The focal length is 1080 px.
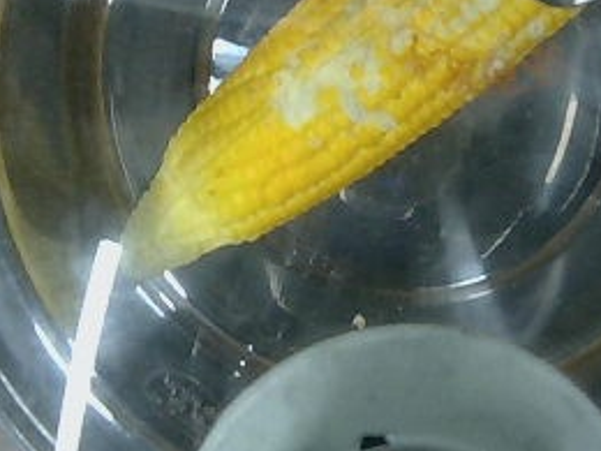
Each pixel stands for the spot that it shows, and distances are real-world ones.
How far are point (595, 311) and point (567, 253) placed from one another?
0.063ft

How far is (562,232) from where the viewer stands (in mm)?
320

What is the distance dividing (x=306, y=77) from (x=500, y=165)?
78 millimetres

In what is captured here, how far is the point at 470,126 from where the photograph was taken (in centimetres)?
32.0

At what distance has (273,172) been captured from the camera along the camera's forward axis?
28.1 centimetres

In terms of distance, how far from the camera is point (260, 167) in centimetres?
28.1

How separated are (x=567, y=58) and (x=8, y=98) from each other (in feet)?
0.516

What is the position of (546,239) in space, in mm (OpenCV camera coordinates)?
(74, 4, 322)

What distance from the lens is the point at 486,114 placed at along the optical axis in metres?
0.319

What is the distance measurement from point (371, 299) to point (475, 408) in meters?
0.171

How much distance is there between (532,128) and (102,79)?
0.416ft

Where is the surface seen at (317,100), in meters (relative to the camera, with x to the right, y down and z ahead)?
(0.004, -0.032, 0.274)

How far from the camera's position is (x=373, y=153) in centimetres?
28.1

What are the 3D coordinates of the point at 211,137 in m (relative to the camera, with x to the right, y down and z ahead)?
(-0.023, -0.023, 0.285)

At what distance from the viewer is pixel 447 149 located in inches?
12.64

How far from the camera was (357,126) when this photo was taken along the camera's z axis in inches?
10.83

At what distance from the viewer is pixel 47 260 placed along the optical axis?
0.911ft
